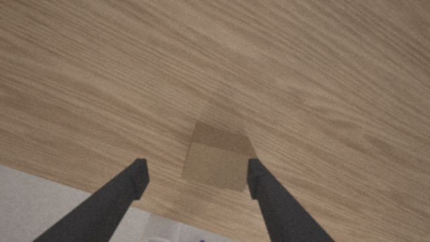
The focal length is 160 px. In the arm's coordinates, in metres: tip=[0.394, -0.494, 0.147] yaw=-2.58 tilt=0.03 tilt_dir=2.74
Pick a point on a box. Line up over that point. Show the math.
Box: pixel (217, 158)
Spot straight below the gripper: (205, 102)
Error right in the picture ≈ 0.018 m
Error up in the picture ≈ -0.064 m
Picture right, in the arm's axes = (cos(yaw), sin(yaw)) = (cos(-2.58), sin(-2.58)) = (-0.846, -0.533)
Picture up, in the arm's axes = (-sin(yaw), cos(yaw)) = (0.533, -0.846)
Move = error right × picture right + error up × picture up = 0.018 × (-0.846, -0.533) + (-0.064) × (0.533, -0.846) = (-0.049, 0.045) m
Goal = tip + move = (0.394, -0.494) + (-0.049, 0.045) = (0.345, -0.449) m
Distance to move = √((-0.049)² + 0.045²) = 0.067 m
Lined up already (within 0.02 m)? 0.067 ≥ 0.02, so no
